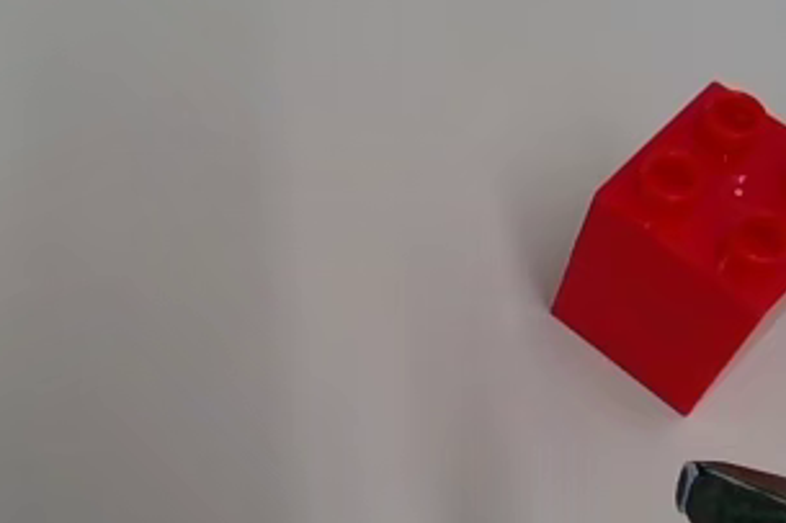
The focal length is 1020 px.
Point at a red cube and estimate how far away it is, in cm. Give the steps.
Location: (715, 240)
Endpoints: (620, 167), (776, 302)
Apparent span = √((776 − 620)² + (302 − 167)²) = 206 px
Physical span ≈ 3.0 cm
Depth = focal length × physical span ÷ apparent span = 1020 × 3.0 ÷ 206 = 14.9 cm
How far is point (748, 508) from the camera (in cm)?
8.9
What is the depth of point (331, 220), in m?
0.19
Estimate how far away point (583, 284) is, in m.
0.17
